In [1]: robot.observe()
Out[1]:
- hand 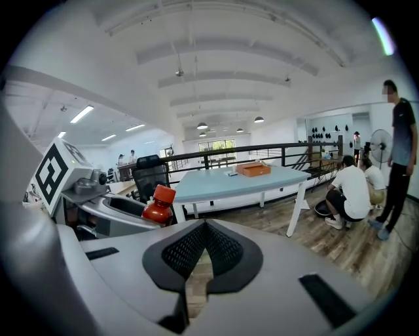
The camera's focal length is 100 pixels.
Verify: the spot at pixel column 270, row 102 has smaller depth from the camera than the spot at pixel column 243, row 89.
No.
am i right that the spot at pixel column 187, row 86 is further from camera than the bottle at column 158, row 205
Yes.
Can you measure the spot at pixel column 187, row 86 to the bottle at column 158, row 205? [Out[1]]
About 4.22 m.
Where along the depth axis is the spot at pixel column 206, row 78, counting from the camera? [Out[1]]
2.65 m, roughly.
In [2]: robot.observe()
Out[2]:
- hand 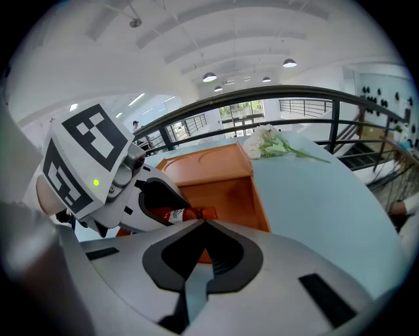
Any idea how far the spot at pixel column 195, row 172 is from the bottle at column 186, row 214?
Straight line: 0.09 m.
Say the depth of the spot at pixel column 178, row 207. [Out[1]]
Maybe 0.68 m.
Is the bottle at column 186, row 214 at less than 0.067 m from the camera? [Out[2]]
No.
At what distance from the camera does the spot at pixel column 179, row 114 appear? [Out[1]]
Roughly 4.55 m from the viewpoint.
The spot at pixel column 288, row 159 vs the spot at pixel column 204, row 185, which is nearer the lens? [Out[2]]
The closer one is the spot at pixel column 204, row 185.
